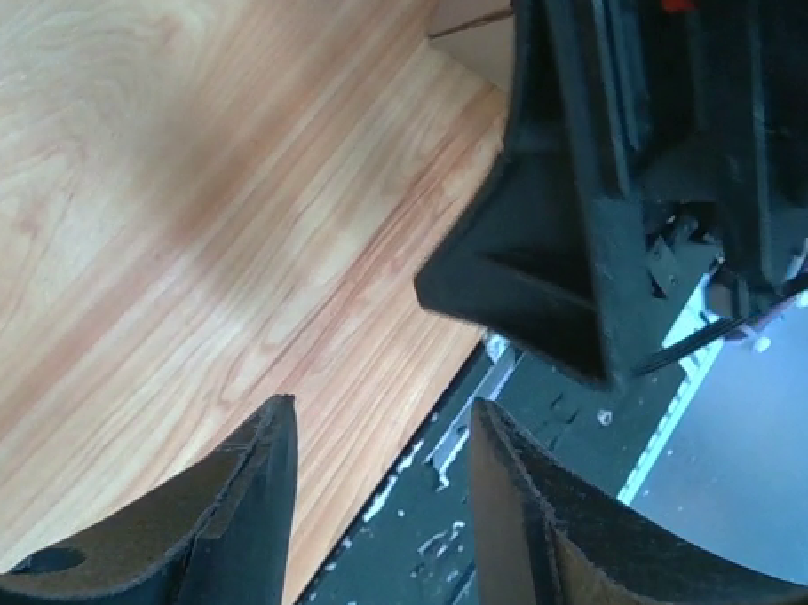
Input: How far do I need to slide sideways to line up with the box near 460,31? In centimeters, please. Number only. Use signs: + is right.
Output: 2.7
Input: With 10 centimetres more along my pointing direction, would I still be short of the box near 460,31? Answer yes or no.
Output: Yes.
